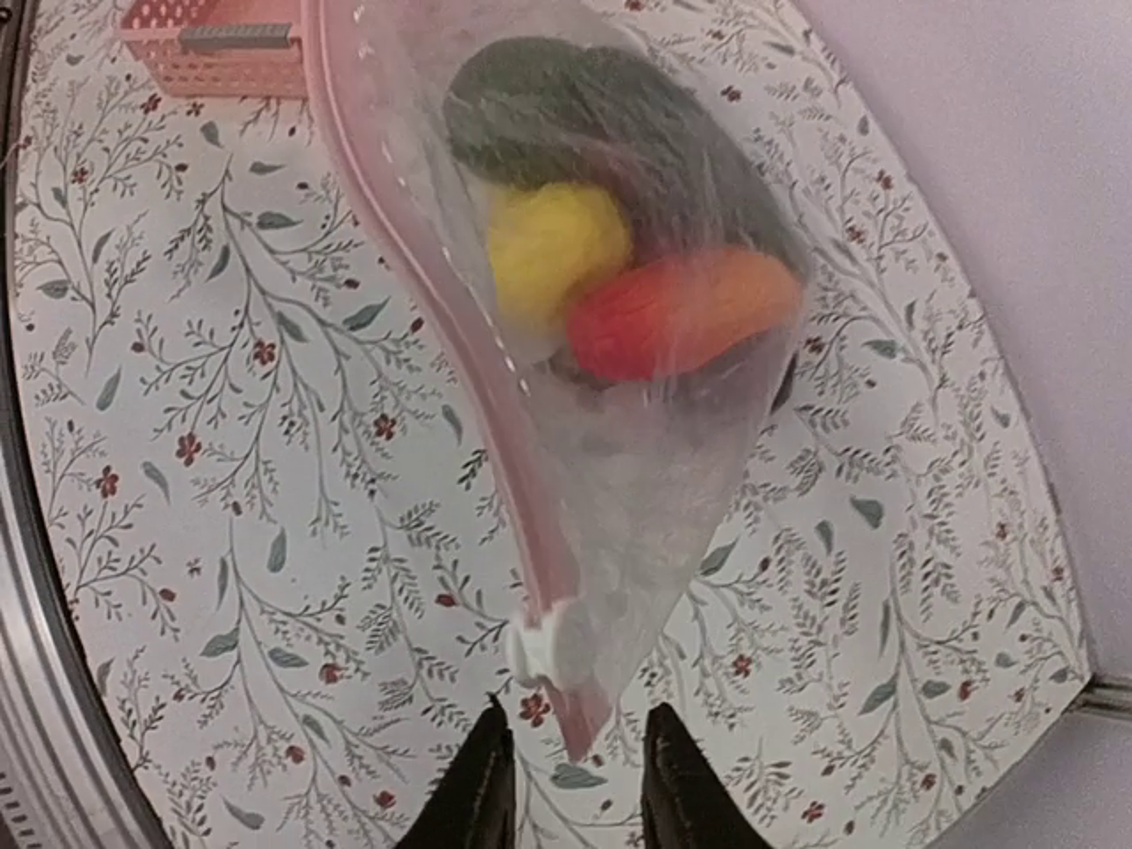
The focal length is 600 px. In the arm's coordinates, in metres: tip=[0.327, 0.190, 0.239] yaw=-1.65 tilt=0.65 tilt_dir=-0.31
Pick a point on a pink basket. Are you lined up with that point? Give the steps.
Pink basket: pixel (206, 48)
Spot straight below the gripper: (503, 598)
Offset right in the picture ≈ -0.198 m
Offset up in the picture ≈ 0.322 m
Picture right, in the arm's axes = (cos(yaw), sin(yaw)) = (cos(-1.65), sin(-1.65)) = (-0.079, -0.997)
Picture up, in the arm's axes = (-sin(yaw), cos(yaw)) = (0.997, -0.079)
Move = offset right × picture right + offset up × picture up = -0.198 × (-0.079, -0.997) + 0.322 × (0.997, -0.079) = (0.337, 0.172) m
Target = tip + move = (0.327, 0.190) + (0.337, 0.172) = (0.664, 0.362) m
Length of the move = √(0.337² + 0.172²) = 0.378 m
Lined up (within 0.02 m)? 0.378 ≥ 0.02, so no
